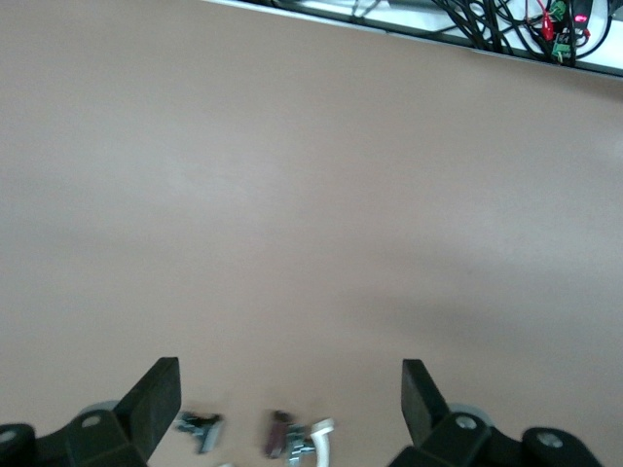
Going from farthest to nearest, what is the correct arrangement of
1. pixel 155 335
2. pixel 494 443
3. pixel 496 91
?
1. pixel 155 335
2. pixel 496 91
3. pixel 494 443

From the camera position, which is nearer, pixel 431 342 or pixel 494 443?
pixel 494 443

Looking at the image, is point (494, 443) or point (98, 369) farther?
point (98, 369)

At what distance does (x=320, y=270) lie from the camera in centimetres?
55.7

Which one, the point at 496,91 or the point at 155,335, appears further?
the point at 155,335

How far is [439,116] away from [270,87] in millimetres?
246

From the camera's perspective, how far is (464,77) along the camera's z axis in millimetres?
531

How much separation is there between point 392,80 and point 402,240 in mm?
230

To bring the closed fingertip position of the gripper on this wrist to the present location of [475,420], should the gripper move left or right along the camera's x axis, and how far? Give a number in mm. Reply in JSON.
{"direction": "right", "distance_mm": 55}

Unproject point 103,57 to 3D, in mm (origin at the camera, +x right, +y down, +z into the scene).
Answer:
(-306, -261, 542)

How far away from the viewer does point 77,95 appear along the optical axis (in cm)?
54.7

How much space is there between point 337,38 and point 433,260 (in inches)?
13.64

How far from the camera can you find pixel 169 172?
55.2cm

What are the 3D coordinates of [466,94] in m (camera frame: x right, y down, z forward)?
(0.216, -0.203, 0.533)

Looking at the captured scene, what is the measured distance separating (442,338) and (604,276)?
252 millimetres

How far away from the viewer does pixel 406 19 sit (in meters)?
0.529

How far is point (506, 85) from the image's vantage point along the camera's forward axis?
53.0cm

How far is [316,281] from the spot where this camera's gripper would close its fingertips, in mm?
394

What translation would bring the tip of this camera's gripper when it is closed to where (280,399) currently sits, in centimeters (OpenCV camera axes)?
(-4.1, 18.4, 40.7)

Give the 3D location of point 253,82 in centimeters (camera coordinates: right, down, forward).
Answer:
(-8.8, -22.3, 53.9)

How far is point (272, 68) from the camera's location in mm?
537

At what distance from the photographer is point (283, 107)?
1.775 ft

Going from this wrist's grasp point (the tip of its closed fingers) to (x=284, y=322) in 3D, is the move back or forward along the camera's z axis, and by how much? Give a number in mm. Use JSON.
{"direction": "forward", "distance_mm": 399}

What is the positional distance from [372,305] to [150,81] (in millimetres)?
461

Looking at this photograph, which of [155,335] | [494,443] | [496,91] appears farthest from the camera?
[155,335]

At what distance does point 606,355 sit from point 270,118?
1.995ft

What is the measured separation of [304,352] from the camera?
566 mm
